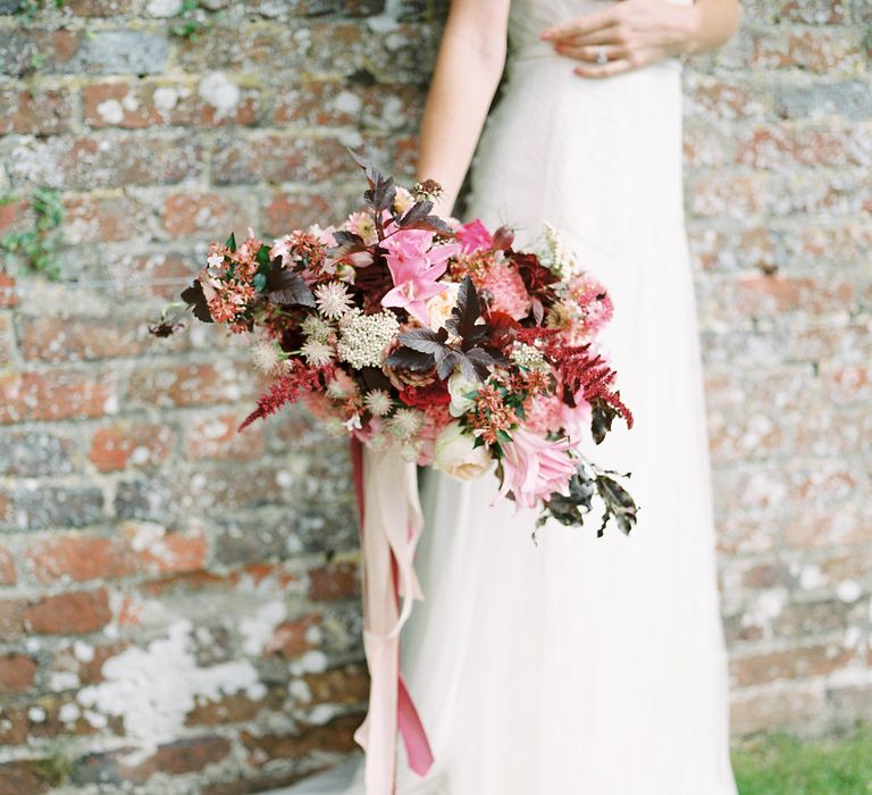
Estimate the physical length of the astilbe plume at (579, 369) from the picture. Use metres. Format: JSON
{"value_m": 0.148}
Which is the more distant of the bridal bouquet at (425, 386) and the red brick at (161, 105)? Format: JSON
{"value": "red brick"}
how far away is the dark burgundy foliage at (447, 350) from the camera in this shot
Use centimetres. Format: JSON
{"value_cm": 142.1}
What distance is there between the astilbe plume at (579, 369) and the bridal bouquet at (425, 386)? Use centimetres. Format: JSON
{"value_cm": 16.7}
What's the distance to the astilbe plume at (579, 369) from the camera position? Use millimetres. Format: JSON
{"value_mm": 1480}
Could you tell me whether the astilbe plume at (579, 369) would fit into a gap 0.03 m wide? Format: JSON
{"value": false}
